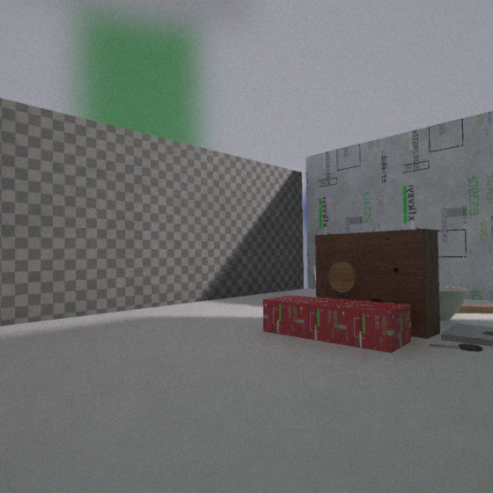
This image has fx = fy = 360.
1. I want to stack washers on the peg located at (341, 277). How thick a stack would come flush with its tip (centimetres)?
0.7
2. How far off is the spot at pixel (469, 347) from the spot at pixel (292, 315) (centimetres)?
22.5
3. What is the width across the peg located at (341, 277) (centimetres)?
5.1
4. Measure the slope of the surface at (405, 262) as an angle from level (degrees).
90
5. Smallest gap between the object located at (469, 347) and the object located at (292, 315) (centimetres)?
2.4
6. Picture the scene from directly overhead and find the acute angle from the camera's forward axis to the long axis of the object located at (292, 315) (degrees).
48
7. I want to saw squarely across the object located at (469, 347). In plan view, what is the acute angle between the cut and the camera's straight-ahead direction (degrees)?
18
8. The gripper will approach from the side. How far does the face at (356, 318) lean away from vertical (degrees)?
0
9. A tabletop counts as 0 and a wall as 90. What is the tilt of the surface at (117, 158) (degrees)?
90
